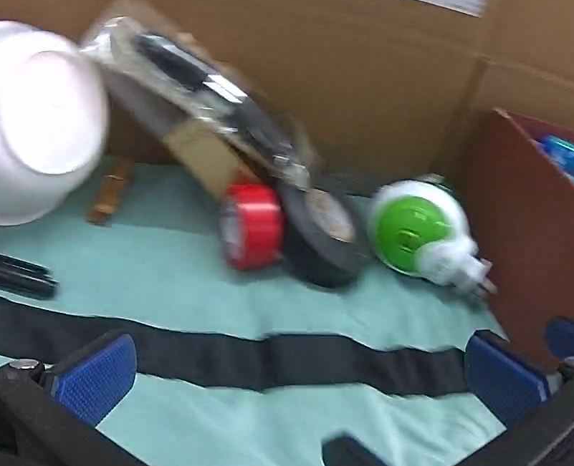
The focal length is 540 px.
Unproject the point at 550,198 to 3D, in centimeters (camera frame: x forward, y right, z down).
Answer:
(27.9, 15.1, -1.8)

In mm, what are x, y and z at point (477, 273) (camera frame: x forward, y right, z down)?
(312, 117, 26)

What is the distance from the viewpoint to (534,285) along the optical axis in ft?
0.941

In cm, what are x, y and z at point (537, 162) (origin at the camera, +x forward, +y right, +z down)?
(29.4, 15.1, -4.2)

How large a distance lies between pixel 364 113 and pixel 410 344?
0.158 metres

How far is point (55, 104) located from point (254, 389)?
0.166m

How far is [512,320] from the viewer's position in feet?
0.993

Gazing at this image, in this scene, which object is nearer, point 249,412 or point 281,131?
point 249,412

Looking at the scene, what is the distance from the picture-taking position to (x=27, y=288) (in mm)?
233

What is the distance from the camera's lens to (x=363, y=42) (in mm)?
316

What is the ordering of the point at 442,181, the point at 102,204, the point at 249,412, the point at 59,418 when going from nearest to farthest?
1. the point at 59,418
2. the point at 249,412
3. the point at 102,204
4. the point at 442,181

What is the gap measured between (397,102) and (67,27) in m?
0.219

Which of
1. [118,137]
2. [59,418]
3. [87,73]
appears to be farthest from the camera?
[118,137]

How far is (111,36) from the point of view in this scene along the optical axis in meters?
0.255

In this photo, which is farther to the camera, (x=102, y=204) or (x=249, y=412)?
(x=102, y=204)

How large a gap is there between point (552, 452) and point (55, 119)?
0.247 m

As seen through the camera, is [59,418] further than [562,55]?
No

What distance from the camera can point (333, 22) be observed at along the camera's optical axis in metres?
0.305

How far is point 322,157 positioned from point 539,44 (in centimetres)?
18.0

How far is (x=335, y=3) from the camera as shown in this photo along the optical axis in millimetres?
297

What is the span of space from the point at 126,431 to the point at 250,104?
7.20 inches

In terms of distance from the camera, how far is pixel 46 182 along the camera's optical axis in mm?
240

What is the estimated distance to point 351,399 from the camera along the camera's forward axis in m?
0.241
